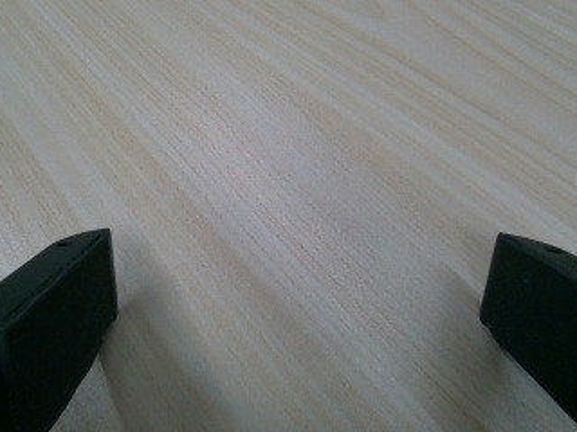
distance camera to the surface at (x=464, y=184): 4.6 inches
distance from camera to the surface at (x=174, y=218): 4.2 inches
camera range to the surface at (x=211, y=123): 4.9 inches
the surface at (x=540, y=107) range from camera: 5.3 inches
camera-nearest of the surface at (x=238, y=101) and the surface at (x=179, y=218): the surface at (x=179, y=218)
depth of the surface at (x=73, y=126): 4.7 inches
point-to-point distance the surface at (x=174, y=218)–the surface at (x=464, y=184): 3.3 inches
